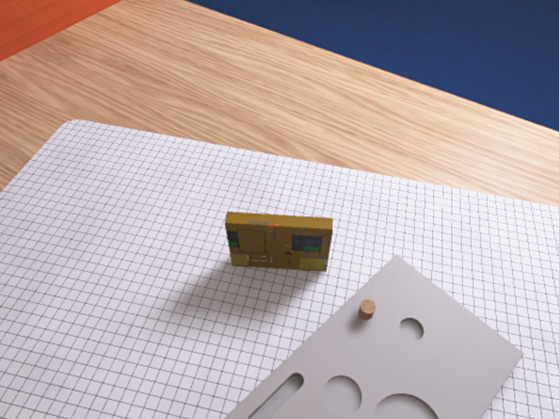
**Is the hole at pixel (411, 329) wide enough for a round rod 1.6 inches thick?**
no

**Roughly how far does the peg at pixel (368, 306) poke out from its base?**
around 0.5 inches

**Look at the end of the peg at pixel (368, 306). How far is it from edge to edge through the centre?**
around 0.5 inches

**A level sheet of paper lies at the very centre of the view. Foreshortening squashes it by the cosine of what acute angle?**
around 39 deg

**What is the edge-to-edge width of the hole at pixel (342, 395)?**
around 1.1 inches

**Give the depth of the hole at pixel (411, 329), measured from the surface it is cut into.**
around 0.2 inches

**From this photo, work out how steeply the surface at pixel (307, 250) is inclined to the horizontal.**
around 90 deg

